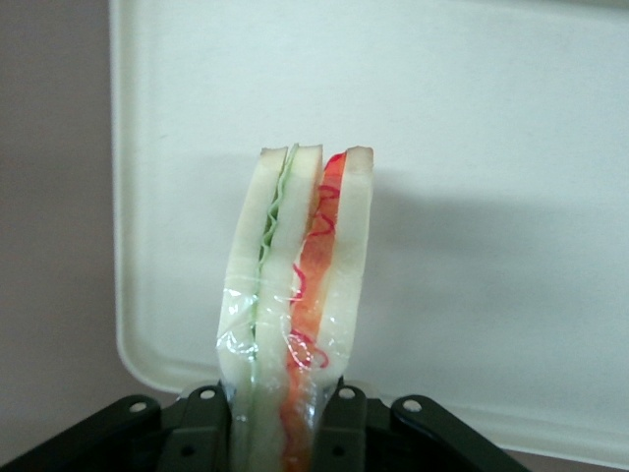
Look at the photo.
[request] The wrapped sandwich @ (295, 295) is how far from the camera?
[reply] 11.8 cm
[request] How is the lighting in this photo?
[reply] The lighting is rather dim, with darker areas toward the edges and a soft shadow.
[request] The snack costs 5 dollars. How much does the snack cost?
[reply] 5 dollars
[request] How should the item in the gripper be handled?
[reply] Hold it gently so the soft item isn't squashed.
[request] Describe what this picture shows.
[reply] A black gripper holds a plastic-wrapped sandwich with green and orange-red fillings over a white tray on a greyish surface.
